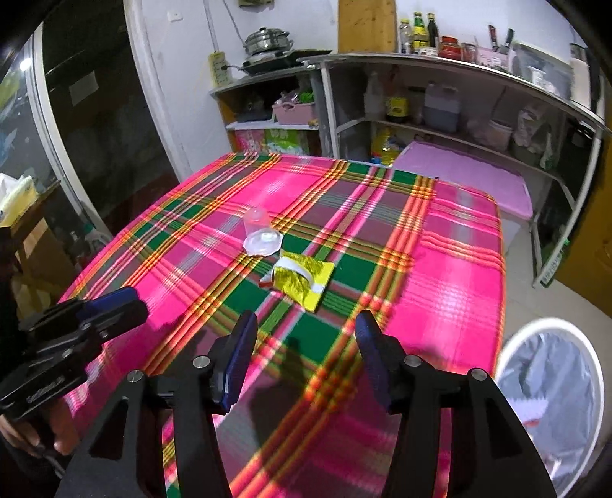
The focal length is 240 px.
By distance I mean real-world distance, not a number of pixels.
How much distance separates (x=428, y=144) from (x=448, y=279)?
938 millimetres

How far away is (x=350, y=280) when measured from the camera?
0.211m

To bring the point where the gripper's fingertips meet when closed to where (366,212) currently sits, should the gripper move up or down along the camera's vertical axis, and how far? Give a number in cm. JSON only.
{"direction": "up", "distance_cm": 9.1}

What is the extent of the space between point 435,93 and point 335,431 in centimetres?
111.1

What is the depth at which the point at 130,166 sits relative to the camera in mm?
2257

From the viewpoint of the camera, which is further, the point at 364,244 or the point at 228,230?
the point at 228,230

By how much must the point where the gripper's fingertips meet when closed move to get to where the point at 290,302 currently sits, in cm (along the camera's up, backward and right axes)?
(-0.3, -7.6, -1.3)

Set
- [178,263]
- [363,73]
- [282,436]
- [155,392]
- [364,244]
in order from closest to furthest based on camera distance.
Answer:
[155,392], [282,436], [364,244], [178,263], [363,73]

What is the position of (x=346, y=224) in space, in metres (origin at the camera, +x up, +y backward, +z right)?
(0.038, -0.267, 0.048)

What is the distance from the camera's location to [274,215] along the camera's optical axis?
0.303m

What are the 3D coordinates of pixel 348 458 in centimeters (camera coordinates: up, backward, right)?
(-12.9, -10.9, 2.8)

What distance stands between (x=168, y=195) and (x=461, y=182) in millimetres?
829

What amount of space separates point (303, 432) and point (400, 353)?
99 mm

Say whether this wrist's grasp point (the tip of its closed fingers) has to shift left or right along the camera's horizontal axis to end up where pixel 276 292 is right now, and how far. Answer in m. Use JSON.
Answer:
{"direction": "left", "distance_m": 0.027}

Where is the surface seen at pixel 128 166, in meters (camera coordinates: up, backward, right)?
(1.178, -2.237, -2.268)

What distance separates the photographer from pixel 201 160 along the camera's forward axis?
1.212 m

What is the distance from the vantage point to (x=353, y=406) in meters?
0.135

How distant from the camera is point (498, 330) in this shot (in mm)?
143

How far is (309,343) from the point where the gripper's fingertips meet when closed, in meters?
0.055

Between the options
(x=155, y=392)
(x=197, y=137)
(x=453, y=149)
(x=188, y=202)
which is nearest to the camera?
(x=155, y=392)

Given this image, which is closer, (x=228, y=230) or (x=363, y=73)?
(x=228, y=230)

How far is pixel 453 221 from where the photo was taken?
0.240 m

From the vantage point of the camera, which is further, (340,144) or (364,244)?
(340,144)

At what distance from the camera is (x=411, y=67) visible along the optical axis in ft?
2.273

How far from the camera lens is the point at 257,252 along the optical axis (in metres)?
0.252

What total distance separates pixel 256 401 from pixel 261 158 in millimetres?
444

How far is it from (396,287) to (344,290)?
0.151 ft
